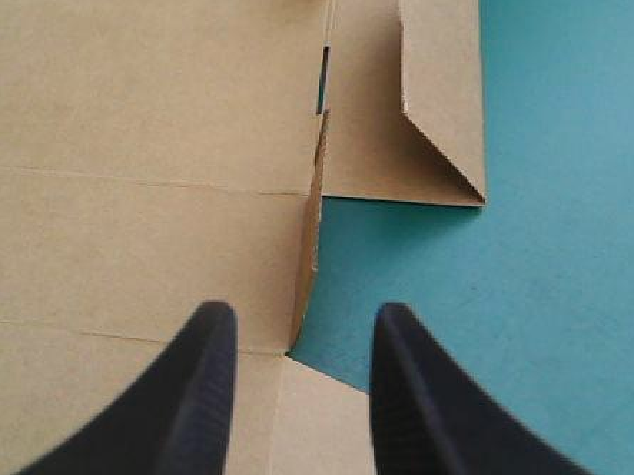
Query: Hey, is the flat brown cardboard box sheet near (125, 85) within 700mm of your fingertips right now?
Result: yes
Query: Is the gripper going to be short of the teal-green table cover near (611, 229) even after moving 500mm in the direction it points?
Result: no
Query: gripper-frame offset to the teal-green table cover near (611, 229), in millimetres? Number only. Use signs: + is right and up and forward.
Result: (178, -103, 264)
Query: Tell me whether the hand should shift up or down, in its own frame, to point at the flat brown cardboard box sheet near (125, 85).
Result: down
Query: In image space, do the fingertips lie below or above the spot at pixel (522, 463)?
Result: above
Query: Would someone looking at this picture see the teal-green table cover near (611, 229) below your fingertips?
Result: no
